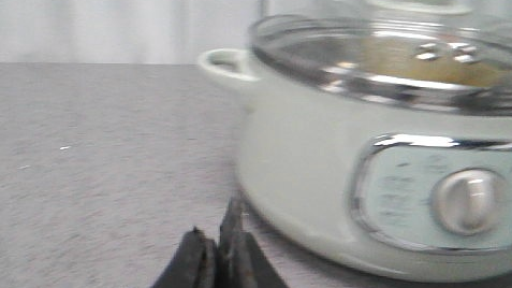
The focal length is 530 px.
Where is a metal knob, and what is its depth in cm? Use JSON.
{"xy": [467, 197], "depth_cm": 29.3}
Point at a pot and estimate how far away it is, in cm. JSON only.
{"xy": [403, 140], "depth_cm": 29.7}
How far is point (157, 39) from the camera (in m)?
0.769
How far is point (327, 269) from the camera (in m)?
0.367
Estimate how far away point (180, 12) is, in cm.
75.0
